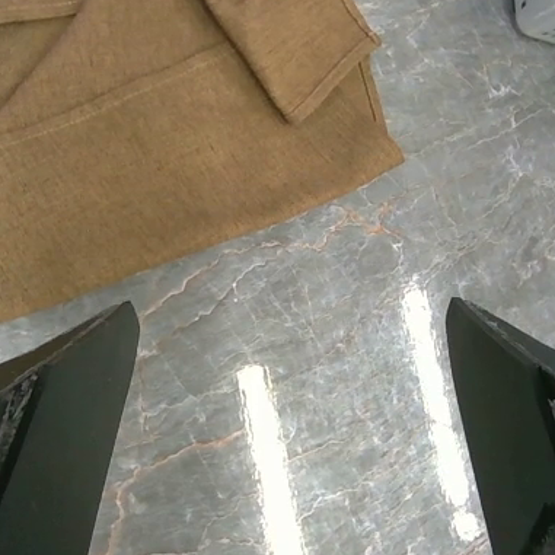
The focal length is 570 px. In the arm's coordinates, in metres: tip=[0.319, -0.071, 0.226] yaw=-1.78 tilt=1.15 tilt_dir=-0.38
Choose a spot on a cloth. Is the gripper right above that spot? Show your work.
Cloth: pixel (131, 86)
Going straight down, the gripper lands at: (165, 353)
Error right in the picture: about -0.030 m
Error up in the picture: about 0.166 m
Picture right, in the arm's axes = (cos(yaw), sin(yaw)) = (cos(-1.78), sin(-1.78)) = (-0.208, -0.978)
Picture up, in the arm's axes = (-sin(yaw), cos(yaw)) = (0.978, -0.208)
Move = error right * picture right + error up * picture up = -0.030 * (-0.208, -0.978) + 0.166 * (0.978, -0.208) = (0.169, -0.005) m
Goal = tip + move = (0.319, -0.071) + (0.169, -0.005) = (0.488, -0.076) m
Distance to move = sqrt(0.169^2 + (-0.005)^2) = 0.169 m
Lined up (within 0.02 m)? 0.169 >= 0.02, so no
